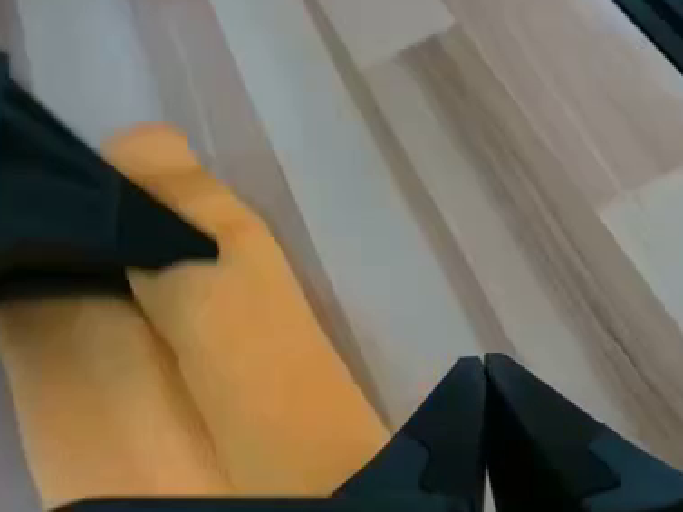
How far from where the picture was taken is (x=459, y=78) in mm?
219

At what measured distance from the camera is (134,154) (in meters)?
0.221

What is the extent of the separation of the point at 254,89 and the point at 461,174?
9.9 cm

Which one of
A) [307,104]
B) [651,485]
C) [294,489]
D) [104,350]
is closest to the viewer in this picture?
[651,485]

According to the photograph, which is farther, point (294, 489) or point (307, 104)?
point (307, 104)

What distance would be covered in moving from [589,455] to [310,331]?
126 mm

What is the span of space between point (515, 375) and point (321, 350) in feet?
0.312

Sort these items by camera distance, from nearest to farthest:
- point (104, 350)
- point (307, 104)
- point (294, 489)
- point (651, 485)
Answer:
point (651, 485), point (294, 489), point (104, 350), point (307, 104)

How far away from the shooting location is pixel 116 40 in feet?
0.960

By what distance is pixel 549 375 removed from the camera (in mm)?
161

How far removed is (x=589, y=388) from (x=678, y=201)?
6.6cm

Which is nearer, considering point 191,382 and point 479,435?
point 479,435

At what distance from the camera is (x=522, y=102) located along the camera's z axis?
0.206 m

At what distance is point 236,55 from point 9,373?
0.499 feet

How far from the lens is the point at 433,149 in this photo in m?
0.209

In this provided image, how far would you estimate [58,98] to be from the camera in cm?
28.6

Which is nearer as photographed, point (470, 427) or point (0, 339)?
point (470, 427)

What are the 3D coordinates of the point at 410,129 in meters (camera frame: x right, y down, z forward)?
(0.026, -0.047, 0.216)

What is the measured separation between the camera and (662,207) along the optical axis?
0.172m

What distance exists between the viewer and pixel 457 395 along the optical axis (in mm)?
83

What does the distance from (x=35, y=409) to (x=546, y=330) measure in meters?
0.154

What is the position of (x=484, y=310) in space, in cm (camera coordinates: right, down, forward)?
(4.4, 1.7, 17.6)

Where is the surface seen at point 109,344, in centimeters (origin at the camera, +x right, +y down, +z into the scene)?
(-7.1, 2.8, 19.1)
